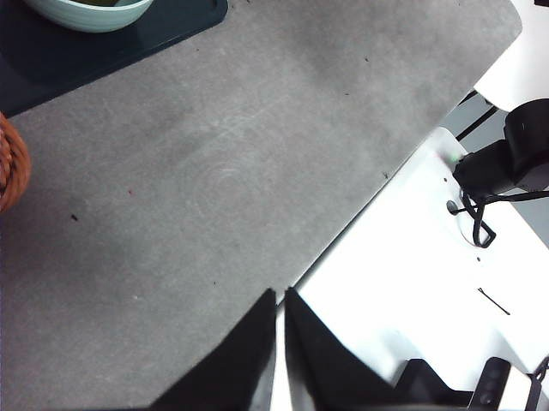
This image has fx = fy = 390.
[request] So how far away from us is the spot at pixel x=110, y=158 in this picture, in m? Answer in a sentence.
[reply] Looking through the camera, the spot at pixel x=110, y=158 is about 0.303 m away.
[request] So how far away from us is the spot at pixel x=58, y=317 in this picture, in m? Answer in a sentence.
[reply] Looking through the camera, the spot at pixel x=58, y=317 is about 0.254 m away.
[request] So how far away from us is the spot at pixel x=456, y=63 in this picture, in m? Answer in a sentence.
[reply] Looking through the camera, the spot at pixel x=456, y=63 is about 0.607 m away.
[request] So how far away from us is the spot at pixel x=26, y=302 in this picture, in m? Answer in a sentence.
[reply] Looking through the camera, the spot at pixel x=26, y=302 is about 0.248 m away.
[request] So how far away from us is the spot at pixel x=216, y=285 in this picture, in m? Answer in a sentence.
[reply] Looking through the camera, the spot at pixel x=216, y=285 is about 0.312 m away.
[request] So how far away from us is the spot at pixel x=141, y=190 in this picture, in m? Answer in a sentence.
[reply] Looking through the camera, the spot at pixel x=141, y=190 is about 0.307 m away.
